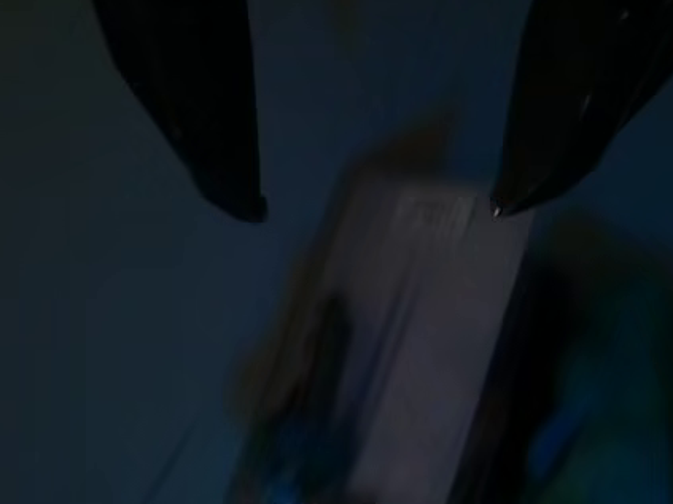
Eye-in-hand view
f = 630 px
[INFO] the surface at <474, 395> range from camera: 172mm.
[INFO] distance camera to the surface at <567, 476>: 176mm.
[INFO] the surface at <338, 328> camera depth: 182mm.
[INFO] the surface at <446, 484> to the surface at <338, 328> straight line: 52mm.
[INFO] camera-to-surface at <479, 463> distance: 173mm.
